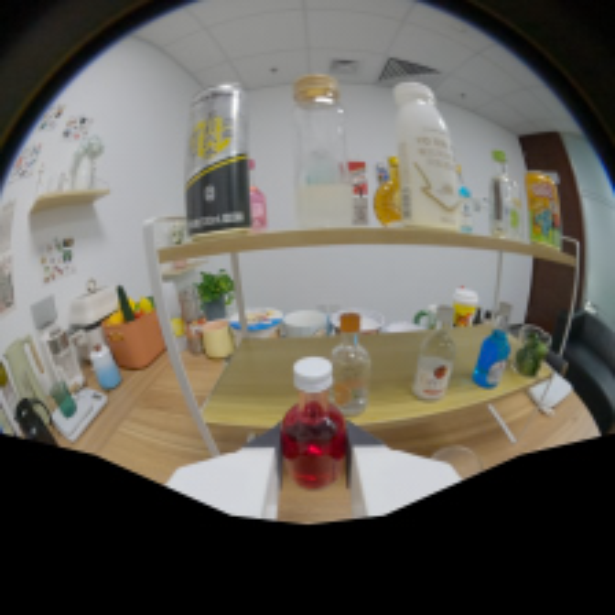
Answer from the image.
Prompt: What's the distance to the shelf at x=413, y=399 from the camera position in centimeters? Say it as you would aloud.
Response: Twenty-two centimetres

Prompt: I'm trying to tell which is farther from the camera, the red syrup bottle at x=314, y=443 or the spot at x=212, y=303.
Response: The spot at x=212, y=303

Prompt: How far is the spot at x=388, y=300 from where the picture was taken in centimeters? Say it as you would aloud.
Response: Two hundred six centimetres

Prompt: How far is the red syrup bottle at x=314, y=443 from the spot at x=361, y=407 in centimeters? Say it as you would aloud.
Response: Thirteen centimetres

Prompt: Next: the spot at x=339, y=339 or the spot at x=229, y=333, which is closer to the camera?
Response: The spot at x=339, y=339

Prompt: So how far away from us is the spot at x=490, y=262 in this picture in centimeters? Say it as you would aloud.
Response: One hundred ninety centimetres

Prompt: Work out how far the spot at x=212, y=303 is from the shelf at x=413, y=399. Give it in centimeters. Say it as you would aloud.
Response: One hundred thirty-two centimetres

